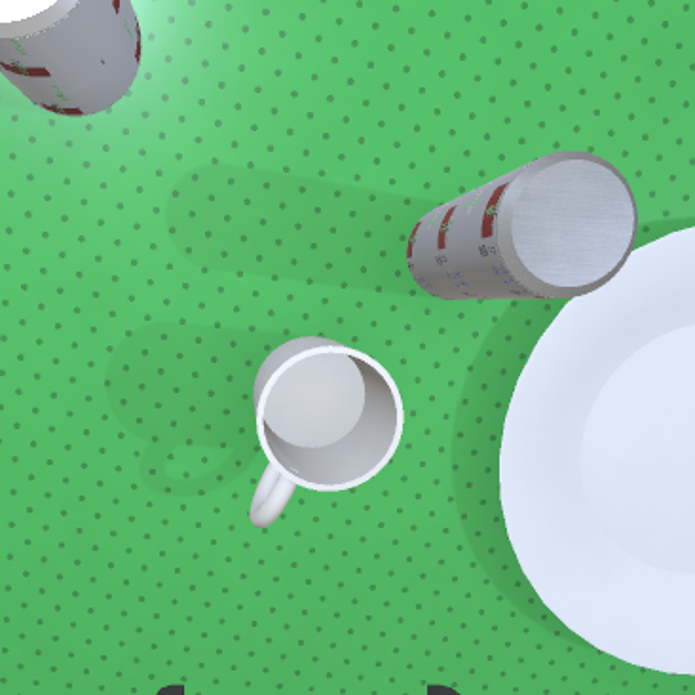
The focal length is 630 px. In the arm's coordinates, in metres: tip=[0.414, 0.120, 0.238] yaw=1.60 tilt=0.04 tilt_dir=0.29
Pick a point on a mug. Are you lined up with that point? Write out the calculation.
Mug: pixel (321, 420)
Going straight down, the gripper lands at: (266, 452)
Offset right in the picture ≈ 0.036 m
Offset up in the picture ≈ 0.001 m
Picture right, in the arm's axes = (cos(yaw), sin(yaw)) = (cos(1.60), sin(1.60)) = (-0.029, 1.000)
Picture up, in the arm's axes = (-sin(yaw), cos(yaw)) = (-1.000, -0.029)
Move = offset right · picture right + offset up · picture up = 0.036 · (-0.029, 1.000) + 0.001 · (-1.000, -0.029) = (-0.002, 0.036) m
Goal = tip + move = (0.414, 0.120) + (-0.002, 0.036) = (0.412, 0.156) m
Length of the move = √((-0.002)² + 0.036²) = 0.036 m
Lined up (within 0.02 m)? 0.036 ≥ 0.02, so no
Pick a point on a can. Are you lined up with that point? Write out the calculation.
Can: pixel (528, 232)
Going straight down, the gripper lands at: (266, 452)
Offset right in the picture ≈ 0.092 m
Offset up in the picture ≈ 0.095 m
Picture right, in the arm's axes = (cos(yaw), sin(yaw)) = (cos(1.60), sin(1.60)) = (-0.029, 1.000)
Picture up, in the arm's axes = (-sin(yaw), cos(yaw)) = (-1.000, -0.029)
Move = offset right · picture right + offset up · picture up = 0.092 · (-0.029, 1.000) + 0.095 · (-1.000, -0.029) = (-0.098, 0.089) m
Goal = tip + move = (0.414, 0.120) + (-0.098, 0.089) = (0.316, 0.209) m
Length of the move = √((-0.098)² + 0.089²) = 0.132 m
Lined up (within 0.02 m)? 0.132 ≥ 0.02, so no
